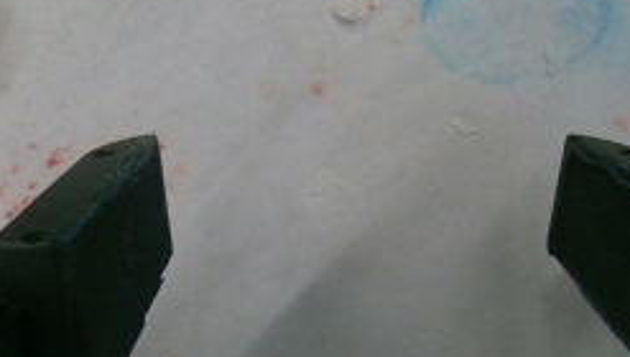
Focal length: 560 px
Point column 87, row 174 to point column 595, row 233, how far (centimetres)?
About 8.2 centimetres, straight-line.
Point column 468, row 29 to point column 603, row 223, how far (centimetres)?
About 7.2 centimetres, straight-line.
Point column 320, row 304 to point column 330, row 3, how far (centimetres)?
About 8.6 centimetres, straight-line.
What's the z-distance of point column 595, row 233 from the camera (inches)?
I'd say 3.4 inches.
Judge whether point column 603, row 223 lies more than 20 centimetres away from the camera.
No.
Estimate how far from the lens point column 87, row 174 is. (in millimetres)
I'd estimate 91 millimetres.
